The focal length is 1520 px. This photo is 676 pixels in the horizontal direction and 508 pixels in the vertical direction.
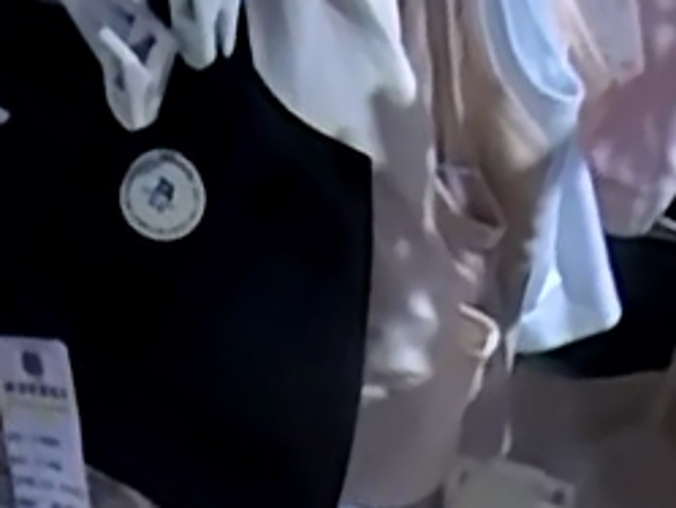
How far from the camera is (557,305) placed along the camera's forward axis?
0.589 m

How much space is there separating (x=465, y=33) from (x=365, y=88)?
0.206 feet

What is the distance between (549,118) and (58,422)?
19.4 cm

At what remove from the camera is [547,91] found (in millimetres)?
517

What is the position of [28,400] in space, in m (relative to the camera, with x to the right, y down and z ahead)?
(-0.106, 0.050, 0.519)

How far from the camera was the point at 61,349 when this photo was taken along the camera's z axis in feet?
1.627

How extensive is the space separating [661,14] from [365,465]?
203mm

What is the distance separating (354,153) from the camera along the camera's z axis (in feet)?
1.392

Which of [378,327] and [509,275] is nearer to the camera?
[378,327]

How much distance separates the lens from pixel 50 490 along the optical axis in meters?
0.523

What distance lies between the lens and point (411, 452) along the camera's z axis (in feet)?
1.724

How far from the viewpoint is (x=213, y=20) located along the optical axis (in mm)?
373

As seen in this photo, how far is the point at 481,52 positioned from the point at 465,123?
28 millimetres

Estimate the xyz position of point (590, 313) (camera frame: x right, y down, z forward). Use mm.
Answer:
(96, 23, 586)

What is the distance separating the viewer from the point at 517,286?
1.772ft

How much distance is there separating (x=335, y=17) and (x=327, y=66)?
0.046 feet

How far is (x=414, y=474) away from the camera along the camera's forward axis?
54.6 centimetres

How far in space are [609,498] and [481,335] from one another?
446mm

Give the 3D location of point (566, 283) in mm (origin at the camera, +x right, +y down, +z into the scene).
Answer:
(87, 11, 584)
